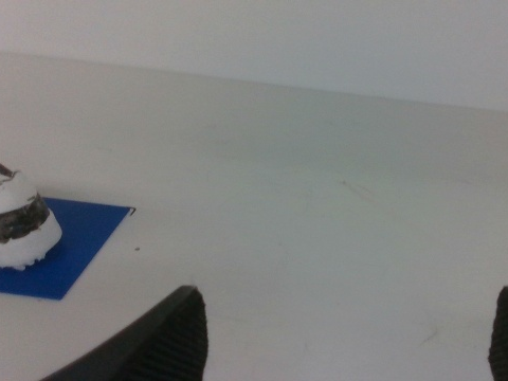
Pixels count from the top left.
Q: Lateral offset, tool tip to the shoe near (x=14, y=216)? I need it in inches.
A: That's 8.2in left.
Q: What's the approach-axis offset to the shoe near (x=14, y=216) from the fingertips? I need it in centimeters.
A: It's 18.3cm.
